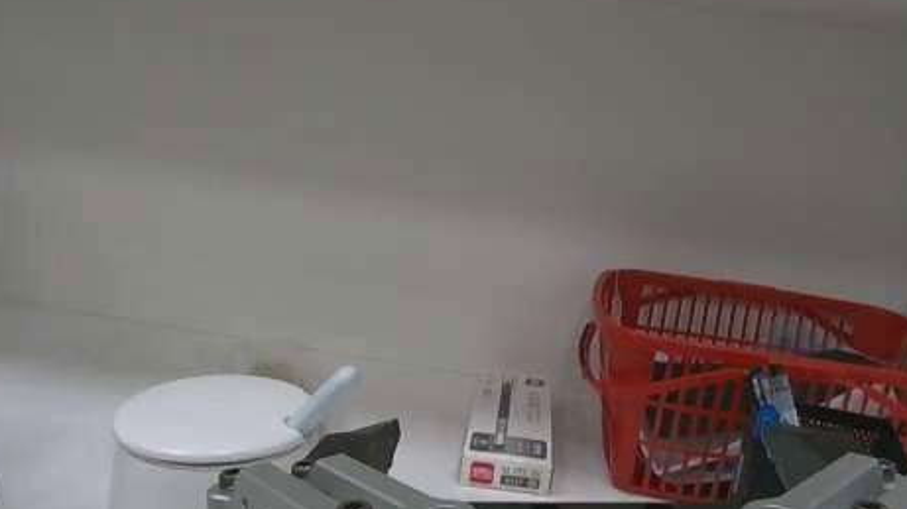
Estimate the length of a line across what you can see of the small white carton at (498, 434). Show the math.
True size ≈ 5.7 cm
Opposite edges: (465, 434), (549, 434)
Size in pixels = 549 − 465 = 84 px
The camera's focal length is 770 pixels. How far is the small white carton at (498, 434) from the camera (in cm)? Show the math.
Depth = focal length × true size / size in pixels = 770 × 5.7 / 84 = 52.2 cm
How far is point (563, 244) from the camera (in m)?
0.63
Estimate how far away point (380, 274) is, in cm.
64.8
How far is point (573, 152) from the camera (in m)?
0.61
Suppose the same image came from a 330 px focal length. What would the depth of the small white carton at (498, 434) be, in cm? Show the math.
Depth = focal length × true size / size in pixels = 330 × 5.7 / 84 = 22.4 cm
